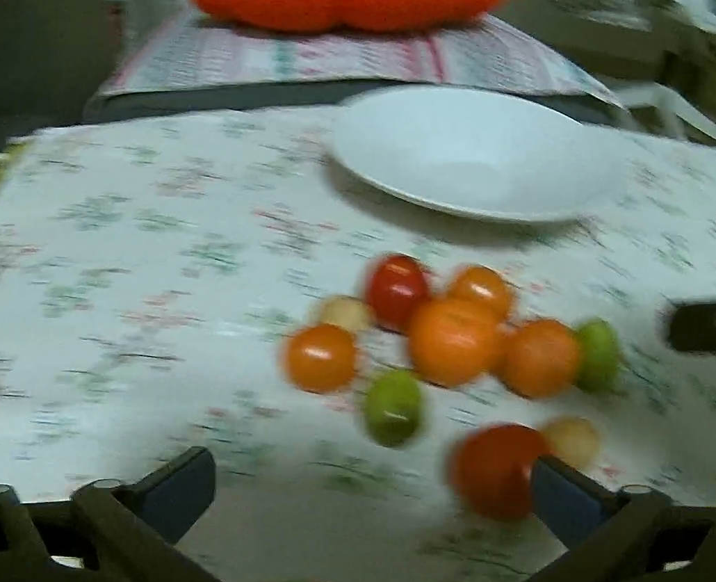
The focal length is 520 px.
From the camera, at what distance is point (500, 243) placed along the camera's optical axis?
31.2 cm

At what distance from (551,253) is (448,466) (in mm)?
169

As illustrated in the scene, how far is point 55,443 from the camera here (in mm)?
193

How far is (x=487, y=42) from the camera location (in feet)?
1.642

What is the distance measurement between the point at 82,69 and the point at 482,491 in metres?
0.578

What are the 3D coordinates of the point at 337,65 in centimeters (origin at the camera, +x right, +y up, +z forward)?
(-2.0, 21.0, 45.2)

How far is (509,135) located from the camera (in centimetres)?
39.9

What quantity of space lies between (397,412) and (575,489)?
10.1cm

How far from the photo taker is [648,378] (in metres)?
0.229

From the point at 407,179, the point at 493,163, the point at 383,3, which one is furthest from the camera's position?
the point at 383,3

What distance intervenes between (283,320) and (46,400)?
0.124 metres

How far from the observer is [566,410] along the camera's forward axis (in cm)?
21.7

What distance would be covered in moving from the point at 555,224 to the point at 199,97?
322 millimetres

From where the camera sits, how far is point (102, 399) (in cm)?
21.3

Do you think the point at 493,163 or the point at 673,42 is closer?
the point at 493,163

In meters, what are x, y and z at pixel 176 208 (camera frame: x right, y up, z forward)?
(-0.122, 0.057, 0.333)

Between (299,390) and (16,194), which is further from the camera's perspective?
(16,194)

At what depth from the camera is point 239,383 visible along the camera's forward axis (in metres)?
0.225

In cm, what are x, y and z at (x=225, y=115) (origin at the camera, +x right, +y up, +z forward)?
(-11.4, 15.3, 42.3)

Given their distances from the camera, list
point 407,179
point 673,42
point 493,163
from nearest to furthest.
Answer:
1. point 407,179
2. point 493,163
3. point 673,42

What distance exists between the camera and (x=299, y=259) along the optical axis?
293mm

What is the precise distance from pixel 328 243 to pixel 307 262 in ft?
0.073
